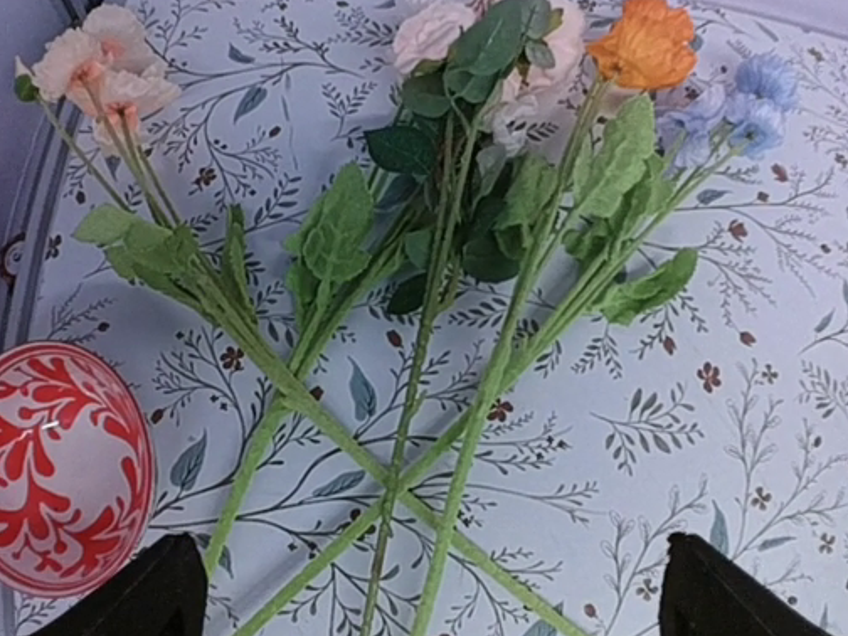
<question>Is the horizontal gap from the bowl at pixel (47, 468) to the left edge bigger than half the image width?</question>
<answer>No.</answer>
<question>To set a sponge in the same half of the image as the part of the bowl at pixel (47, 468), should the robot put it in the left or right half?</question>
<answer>Left.</answer>
